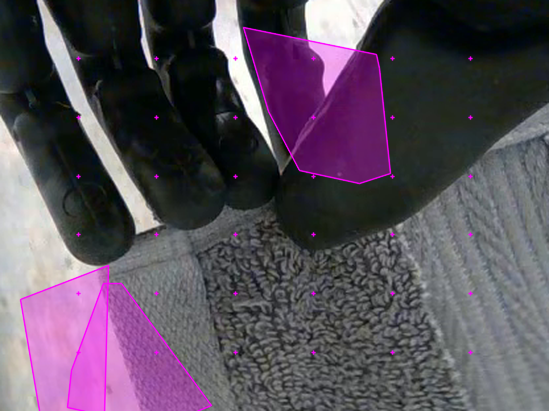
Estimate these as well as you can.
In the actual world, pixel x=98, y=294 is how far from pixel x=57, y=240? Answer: 0.085 meters
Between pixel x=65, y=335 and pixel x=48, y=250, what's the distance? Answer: 0.103 meters
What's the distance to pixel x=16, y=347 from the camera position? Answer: 0.508 meters
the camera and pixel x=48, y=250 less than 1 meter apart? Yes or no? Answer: yes
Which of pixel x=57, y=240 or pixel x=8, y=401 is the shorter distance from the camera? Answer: pixel x=8, y=401
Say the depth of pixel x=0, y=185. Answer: 0.607 meters
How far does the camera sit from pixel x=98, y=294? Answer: 0.537 meters
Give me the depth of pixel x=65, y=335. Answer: 0.515 meters
